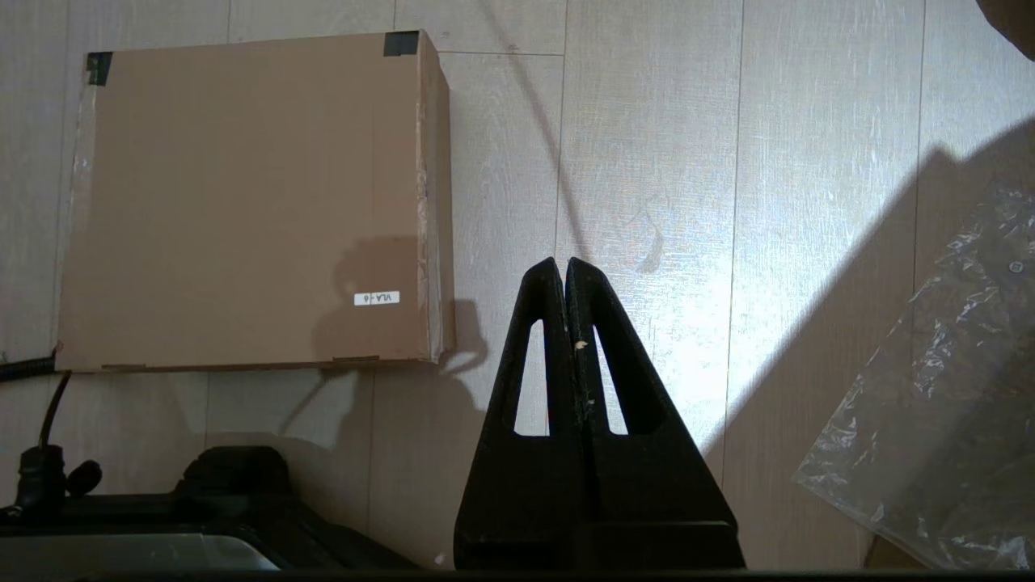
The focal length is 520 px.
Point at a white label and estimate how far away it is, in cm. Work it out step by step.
Pixel: (378, 297)
Opposite edges: (352, 300), (400, 297)
Size in pixels = sqrt((400 - 352)**2 + (300 - 297)**2) = 48 px
Physical size ~ 4.3 cm
Depth = focal length * physical size / size in pixels = 520 * 4.3 / 48 = 46.6 cm
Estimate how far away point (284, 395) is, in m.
0.618
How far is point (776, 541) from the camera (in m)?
0.567
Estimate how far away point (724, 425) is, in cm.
57.7
